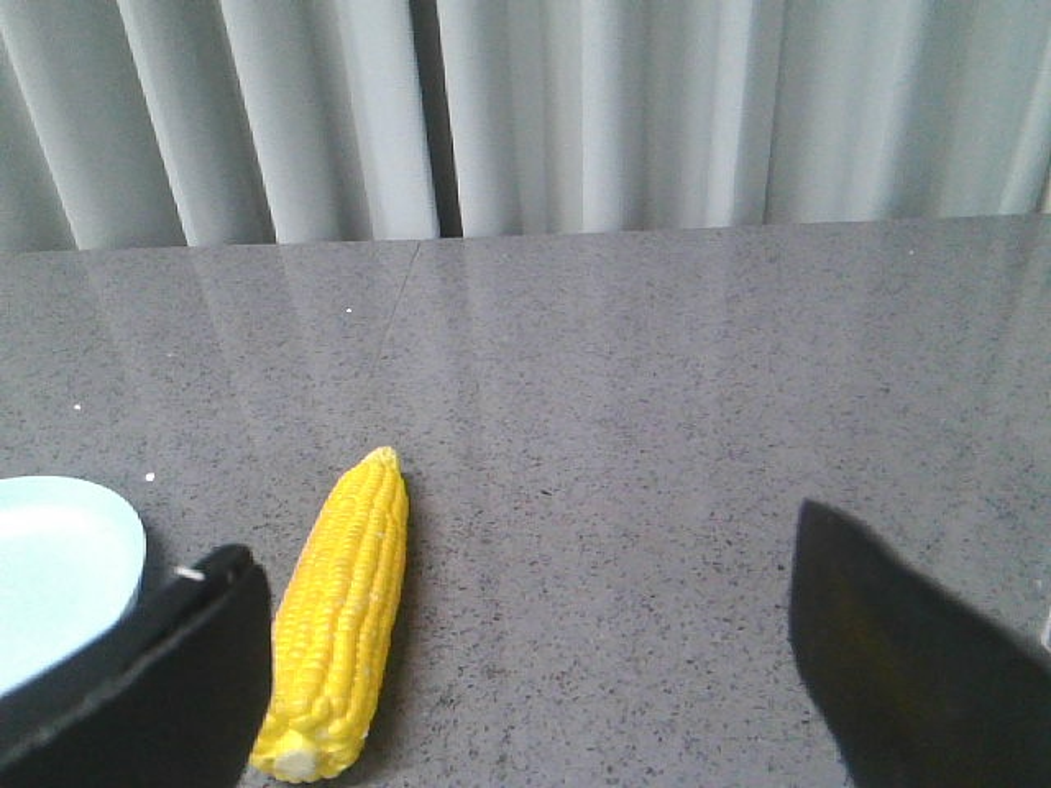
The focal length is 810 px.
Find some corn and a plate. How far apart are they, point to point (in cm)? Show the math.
Corn: at (339, 616), depth ≈ 31.7 cm
Plate: at (56, 565), depth ≈ 41.1 cm
Gap across the image ≈ 16.3 cm
Depth gap = 41.1 - 31.7 = 9.4 cm
Distance = √(gap across the image² + depth gap²) = √(16.3² + 9.4²) = 18.8 cm
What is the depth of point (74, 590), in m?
0.396
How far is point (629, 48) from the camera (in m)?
0.665
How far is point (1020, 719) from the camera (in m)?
0.068
